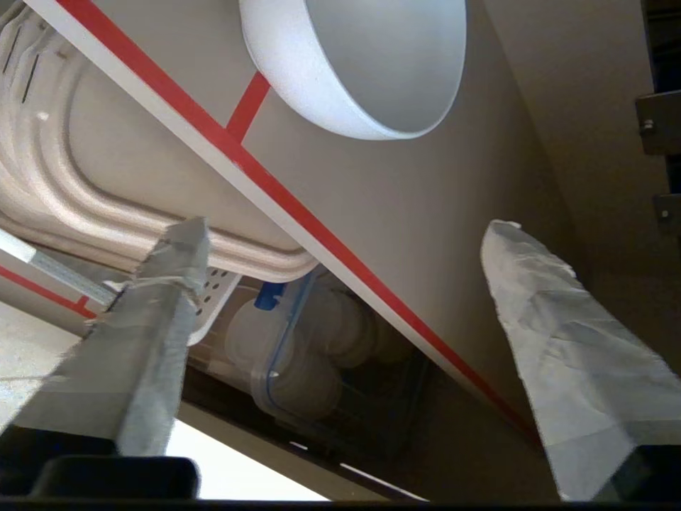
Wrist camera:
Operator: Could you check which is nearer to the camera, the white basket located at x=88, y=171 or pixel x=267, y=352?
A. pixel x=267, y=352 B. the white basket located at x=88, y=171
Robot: B
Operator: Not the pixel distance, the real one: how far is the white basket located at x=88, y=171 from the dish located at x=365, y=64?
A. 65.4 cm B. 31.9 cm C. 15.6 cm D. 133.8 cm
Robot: C
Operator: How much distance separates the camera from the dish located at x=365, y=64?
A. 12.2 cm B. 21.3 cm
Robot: B
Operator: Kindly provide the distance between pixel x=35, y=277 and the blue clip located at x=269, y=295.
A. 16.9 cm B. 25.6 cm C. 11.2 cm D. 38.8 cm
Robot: B
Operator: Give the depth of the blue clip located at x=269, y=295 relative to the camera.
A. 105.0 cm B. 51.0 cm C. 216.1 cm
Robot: B
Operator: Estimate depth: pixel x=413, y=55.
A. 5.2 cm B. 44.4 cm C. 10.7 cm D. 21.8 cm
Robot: D
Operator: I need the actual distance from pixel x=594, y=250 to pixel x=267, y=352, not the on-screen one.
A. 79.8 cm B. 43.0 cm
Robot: B
